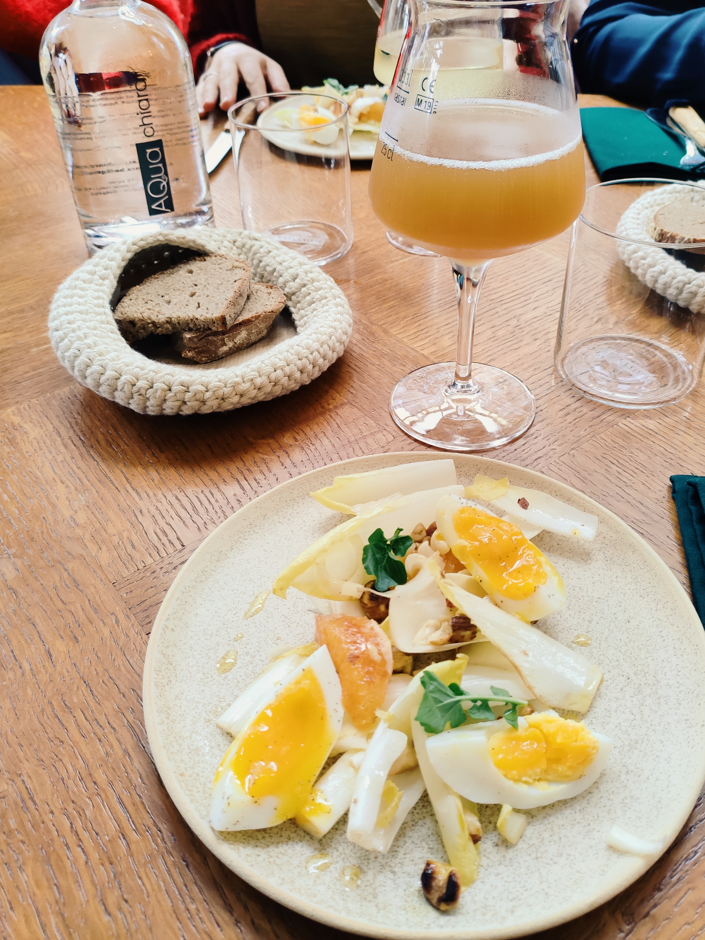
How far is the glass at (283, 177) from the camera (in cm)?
53.3
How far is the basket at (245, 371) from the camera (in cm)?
44.8
